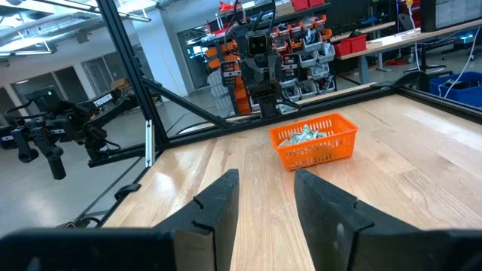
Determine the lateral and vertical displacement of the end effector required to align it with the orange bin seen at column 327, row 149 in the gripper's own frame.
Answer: Right by 14.0cm and down by 11.9cm.
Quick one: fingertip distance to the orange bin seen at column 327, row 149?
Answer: Roughly 35.7cm.
